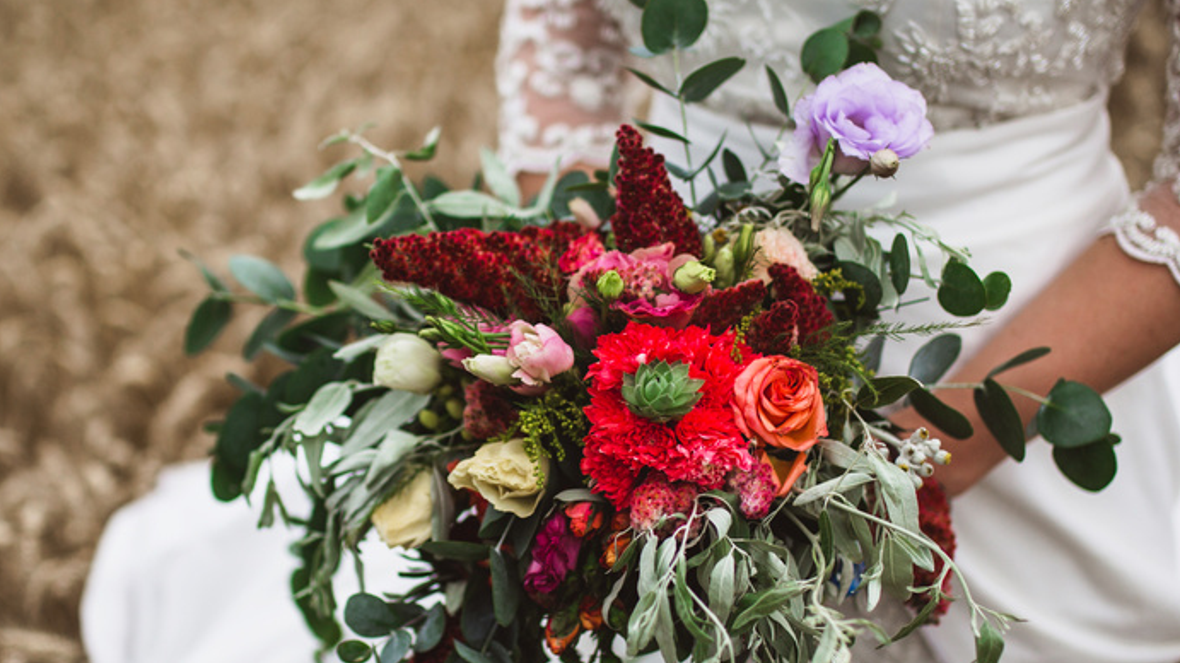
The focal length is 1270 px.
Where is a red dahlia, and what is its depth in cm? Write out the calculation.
Location: (658, 440)
Opposite edges: (608, 498), (723, 334)
Size in the image = √((723 - 608)² + (498 - 334)²) = 200 px
Real size ≈ 9.6 cm
Distance from the camera = focal length · real size / size in the image = 1270 · 9.6 / 200 = 61.0 cm
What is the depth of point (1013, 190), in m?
0.88
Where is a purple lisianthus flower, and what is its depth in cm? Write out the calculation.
Location: (856, 122)
Opposite edges: (782, 140), (924, 105)
Size in the image = √((924 - 782)² + (140 - 105)²) = 146 px
Real size ≈ 7.3 cm
Distance from the camera = focal length · real size / size in the image = 1270 · 7.3 / 146 = 63.5 cm
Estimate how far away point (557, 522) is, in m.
0.64
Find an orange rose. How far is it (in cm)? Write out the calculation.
Location: (781, 412)
Opposite edges: (767, 356), (794, 484)
Size in the image = √((794 - 767)² + (484 - 356)²) = 131 px
Real size ≈ 6.1 cm
Distance from the camera = focal length · real size / size in the image = 1270 · 6.1 / 131 = 59.1 cm
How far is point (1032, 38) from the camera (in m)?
0.80
